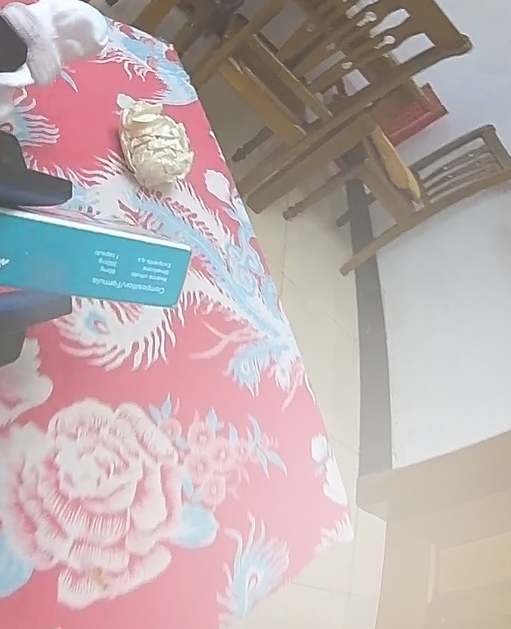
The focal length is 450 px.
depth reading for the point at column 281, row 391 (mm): 378
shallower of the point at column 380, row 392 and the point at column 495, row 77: point at column 380, row 392
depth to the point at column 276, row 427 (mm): 357
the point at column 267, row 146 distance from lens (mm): 1826
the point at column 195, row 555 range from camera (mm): 251
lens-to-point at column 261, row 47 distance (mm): 1012
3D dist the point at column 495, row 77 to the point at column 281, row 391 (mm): 2396
